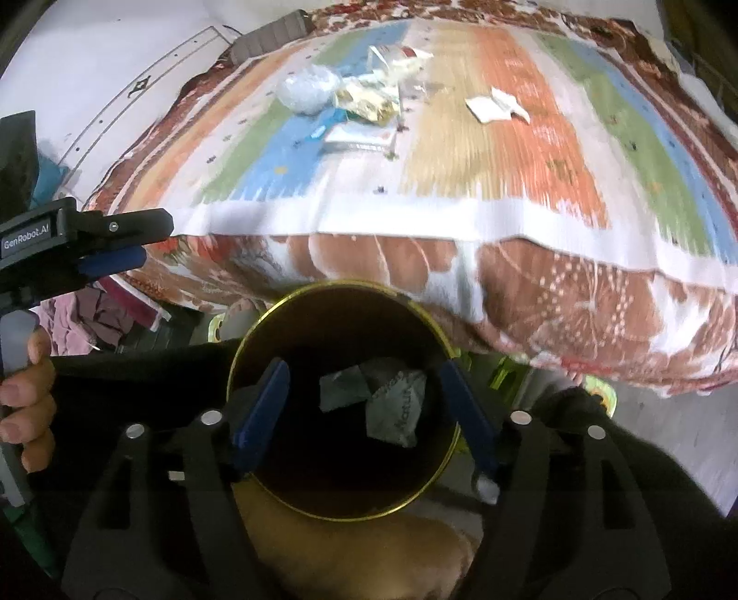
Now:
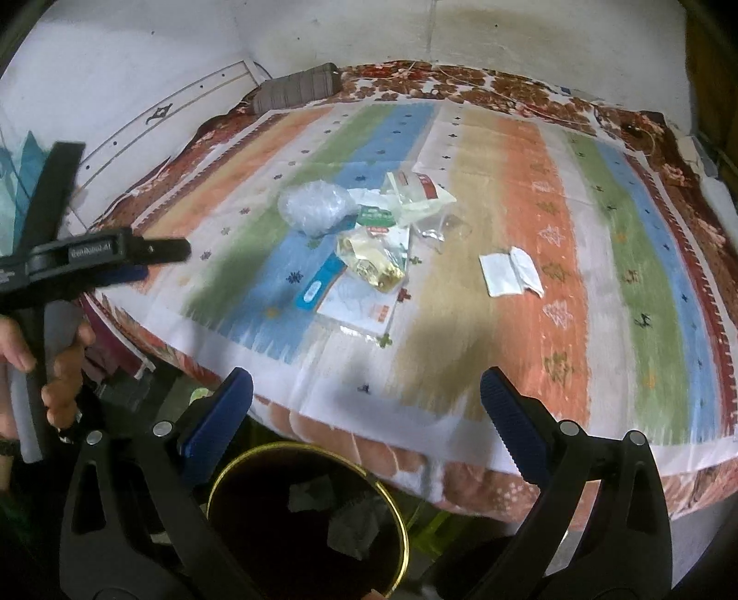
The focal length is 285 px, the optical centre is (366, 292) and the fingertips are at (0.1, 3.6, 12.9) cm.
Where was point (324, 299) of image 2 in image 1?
[331, 133]
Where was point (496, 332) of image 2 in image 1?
[493, 142]
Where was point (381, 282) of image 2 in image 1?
[379, 116]
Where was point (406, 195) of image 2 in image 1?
[389, 58]
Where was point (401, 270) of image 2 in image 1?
[396, 105]
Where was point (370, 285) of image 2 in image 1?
[370, 122]
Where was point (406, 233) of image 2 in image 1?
[395, 90]
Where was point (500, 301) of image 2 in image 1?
[491, 125]
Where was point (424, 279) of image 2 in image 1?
[418, 118]
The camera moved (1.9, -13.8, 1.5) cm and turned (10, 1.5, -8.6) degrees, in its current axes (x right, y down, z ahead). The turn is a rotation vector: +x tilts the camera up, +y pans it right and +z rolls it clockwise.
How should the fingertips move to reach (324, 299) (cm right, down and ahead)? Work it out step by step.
In image 1: (331, 133)
Lens distortion: too large to triangulate
Depth by eye ≈ 29.4 cm
Right of the camera = (x - centre x) · depth / focal length = (324 - 366) · 29.4 / 285 = -4.3 cm
Down from the camera = (y - centre y) · depth / focal length = (299 - 292) · 29.4 / 285 = 0.7 cm
Offset = (right, down, depth) - fingertips = (-4.3, 0.7, 29.4) - (0.1, 3.6, 12.9) = (-4.4, -2.9, 16.5) cm
Between the fingers? no
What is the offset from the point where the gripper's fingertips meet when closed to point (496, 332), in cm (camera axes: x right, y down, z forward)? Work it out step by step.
In image 1: (493, 142)
Lens distortion: too large to triangulate
Depth by eye ≈ 27.6 cm
Right of the camera ≈ 13.9 cm
Down from the camera ≈ 4.2 cm
Offset = (right, down, depth) - fingertips = (13.9, 4.2, 27.6) - (0.1, 3.6, 12.9) = (13.8, 0.6, 14.7) cm
Between the fingers? no
